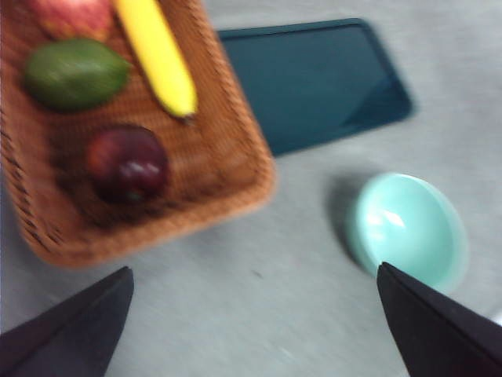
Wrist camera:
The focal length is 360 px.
the plum L/R of the jaws = left
the green fruit horizontal offset from tool tip = left 148 mm
the wicker basket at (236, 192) sideways correction = left 19 mm
the wicker basket approach depth from the jaw tips = 185 mm
